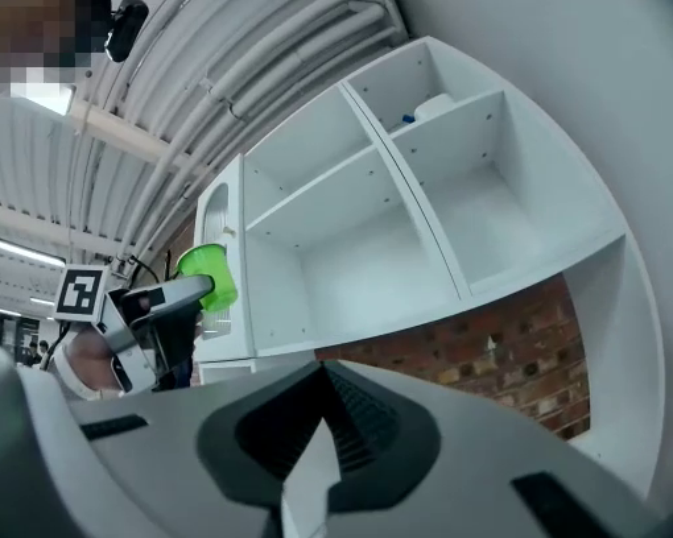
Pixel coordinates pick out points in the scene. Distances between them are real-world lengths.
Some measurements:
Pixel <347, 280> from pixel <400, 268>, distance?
15.9 cm
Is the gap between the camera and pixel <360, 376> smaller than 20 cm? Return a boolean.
true
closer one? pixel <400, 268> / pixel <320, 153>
pixel <400, 268>
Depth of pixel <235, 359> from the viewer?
41.2 cm
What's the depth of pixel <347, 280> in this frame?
59.8 cm
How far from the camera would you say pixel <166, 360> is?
18.8 cm
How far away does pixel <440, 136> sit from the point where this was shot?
34.3 cm
